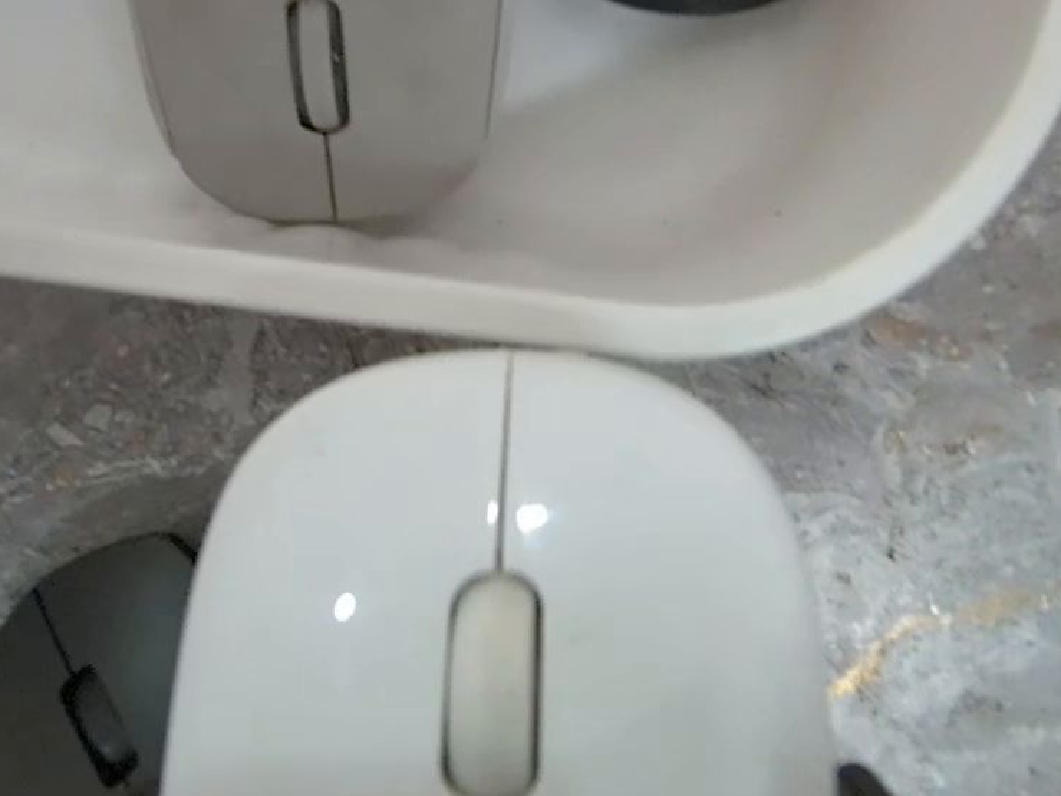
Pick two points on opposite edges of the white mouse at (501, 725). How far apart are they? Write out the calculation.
True span ≈ 5.1 cm
Opposite edges: (170, 725), (827, 725)
Span in pixels = 827 - 170 = 657 px
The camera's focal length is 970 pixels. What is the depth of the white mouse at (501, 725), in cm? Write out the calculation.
Distance = focal length · true span / span in pixels = 970 · 5.1 / 657 = 7.5 cm
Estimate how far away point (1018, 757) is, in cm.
17.5
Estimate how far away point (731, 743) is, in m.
0.072
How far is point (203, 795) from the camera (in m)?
0.072
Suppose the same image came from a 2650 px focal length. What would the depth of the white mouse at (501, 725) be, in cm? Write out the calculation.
Distance = focal length · true span / span in pixels = 2650 · 5.1 / 657 = 20.6 cm
